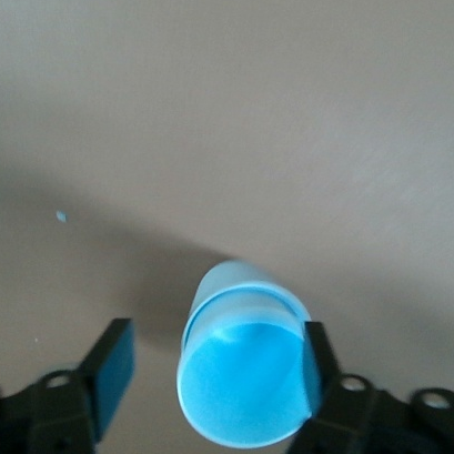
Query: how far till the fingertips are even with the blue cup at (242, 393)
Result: 7 centimeters along the approach axis.
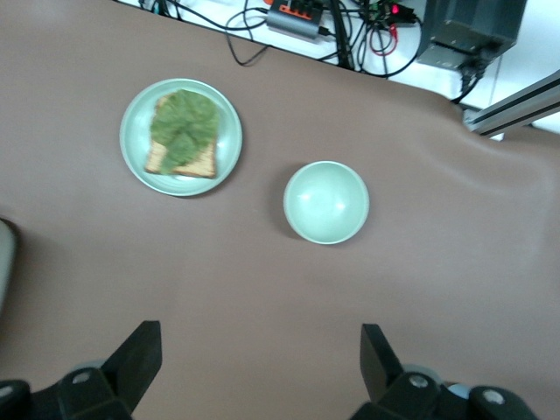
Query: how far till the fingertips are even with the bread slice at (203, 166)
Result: 42 centimeters along the approach axis.
